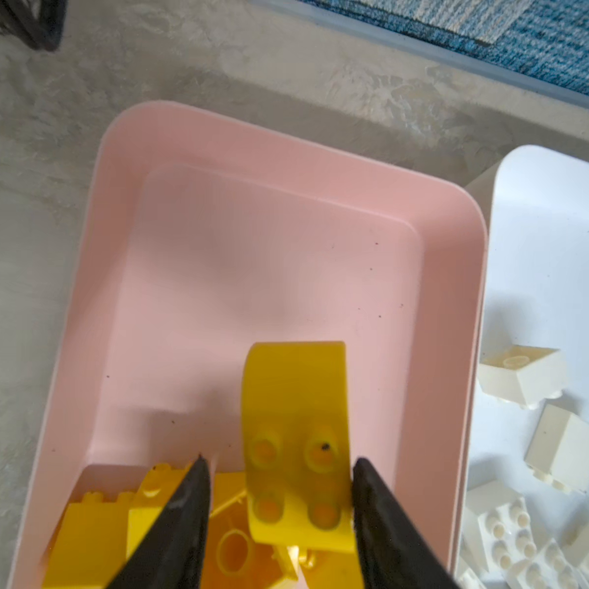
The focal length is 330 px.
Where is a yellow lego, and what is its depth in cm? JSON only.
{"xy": [297, 473], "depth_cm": 8.7}
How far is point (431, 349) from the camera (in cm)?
18.7
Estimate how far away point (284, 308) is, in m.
0.186
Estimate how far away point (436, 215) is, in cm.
18.5
